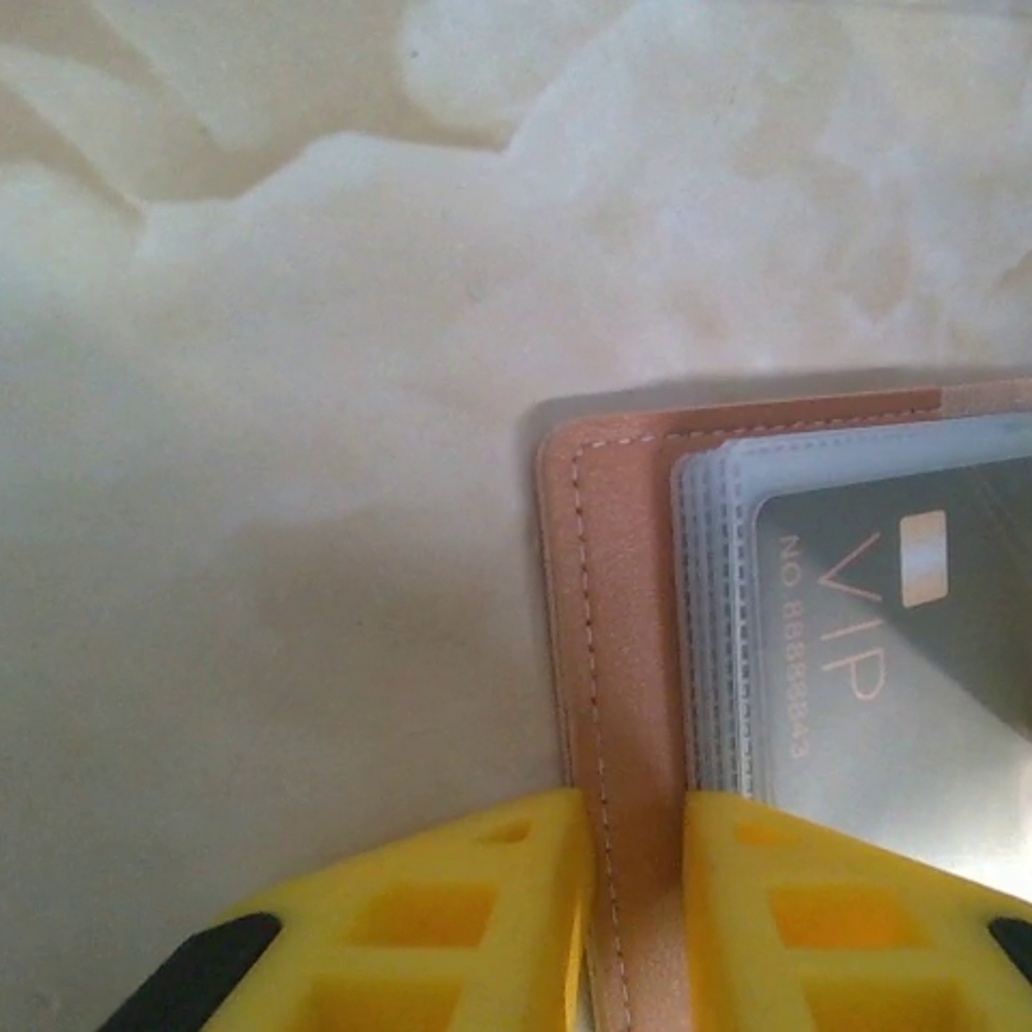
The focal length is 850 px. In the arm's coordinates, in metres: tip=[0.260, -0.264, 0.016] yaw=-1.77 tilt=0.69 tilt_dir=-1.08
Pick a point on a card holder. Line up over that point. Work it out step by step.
Card holder: at (596, 624)
Going straight down, the gripper lands at: (631, 831)
Offset right in the image ≈ -0.005 m
Offset up in the image ≈ 0.024 m
Image right, in the arm's axes = (cos(yaw), sin(yaw)) = (cos(-1.77), sin(-1.77)) = (-0.198, -0.980)
Image up, in the arm's axes = (-sin(yaw), cos(yaw)) = (0.980, -0.198)
Move = offset right × image right + offset up × image up = -0.005 × (-0.198, -0.980) + 0.024 × (0.980, -0.198) = (0.025, 0.000) m
Target = tip + move = (0.260, -0.264) + (0.025, 0.000) = (0.285, -0.264) m
Distance to move = √(0.025² + 0.000²) = 0.025 m
Lined up already (within 0.02 m)? 0.025 ≥ 0.02, so no
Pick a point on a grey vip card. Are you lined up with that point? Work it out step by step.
Grey vip card: at (897, 667)
Going straight down, the gripper lands at: (631, 831)
Offset right in the image ≈ 0.034 m
Offset up in the image ≈ 0.016 m
Image right, in the arm's axes = (cos(yaw), sin(yaw)) = (cos(-1.77), sin(-1.77)) = (-0.198, -0.980)
Image up, in the arm's axes = (-sin(yaw), cos(yaw)) = (0.980, -0.198)
Move = offset right × image right + offset up × image up = 0.034 × (-0.198, -0.980) + 0.016 × (0.980, -0.198) = (0.009, -0.036) m
Target = tip + move = (0.260, -0.264) + (0.009, -0.036) = (0.269, -0.300) m
Distance to move = √(0.009² + (-0.036)²) = 0.037 m
Lined up (within 0.02 m)? 0.037 ≥ 0.02, so no
